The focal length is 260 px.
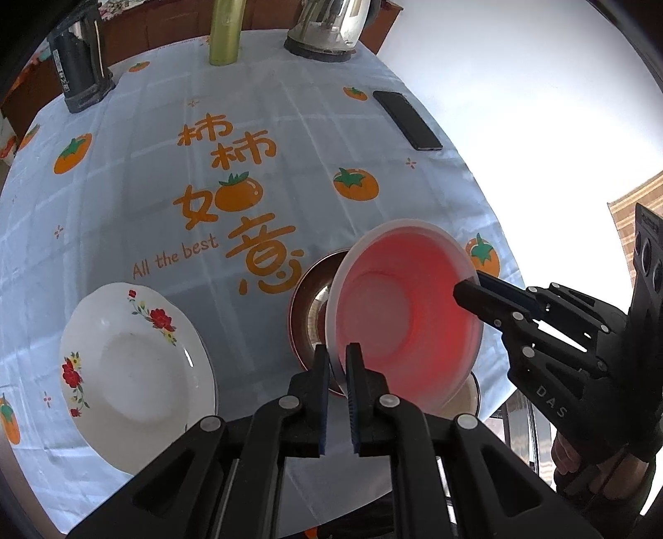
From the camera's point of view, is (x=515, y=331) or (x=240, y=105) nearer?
(x=515, y=331)

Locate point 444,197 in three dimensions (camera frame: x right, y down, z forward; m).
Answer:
(0.172, -0.137, 0.355)

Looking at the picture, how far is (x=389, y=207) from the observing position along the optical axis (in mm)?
316

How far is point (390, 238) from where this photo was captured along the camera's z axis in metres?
0.155

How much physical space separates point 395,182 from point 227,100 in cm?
29.3

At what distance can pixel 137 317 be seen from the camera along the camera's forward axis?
17.8 cm

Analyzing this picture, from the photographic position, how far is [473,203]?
377 mm

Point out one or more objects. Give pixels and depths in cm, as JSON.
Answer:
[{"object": "pink plastic bowl", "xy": [404, 315], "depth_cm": 18.8}, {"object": "white floral plate", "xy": [133, 373], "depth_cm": 17.3}, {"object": "metal bowl", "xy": [311, 307], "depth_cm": 20.8}]

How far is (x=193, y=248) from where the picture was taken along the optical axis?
234 millimetres

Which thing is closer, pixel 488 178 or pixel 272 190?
pixel 272 190

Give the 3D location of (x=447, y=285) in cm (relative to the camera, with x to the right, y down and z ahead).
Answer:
(7.9, 0.0, 16.5)

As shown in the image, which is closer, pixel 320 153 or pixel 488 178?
pixel 320 153

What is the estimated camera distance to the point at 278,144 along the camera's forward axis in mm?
293

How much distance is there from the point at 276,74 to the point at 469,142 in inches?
51.55

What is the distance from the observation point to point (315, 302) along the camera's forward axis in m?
0.213

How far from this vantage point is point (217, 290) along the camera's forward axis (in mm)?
232

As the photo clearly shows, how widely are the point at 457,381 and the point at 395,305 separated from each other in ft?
0.239

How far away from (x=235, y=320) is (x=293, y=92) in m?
0.370
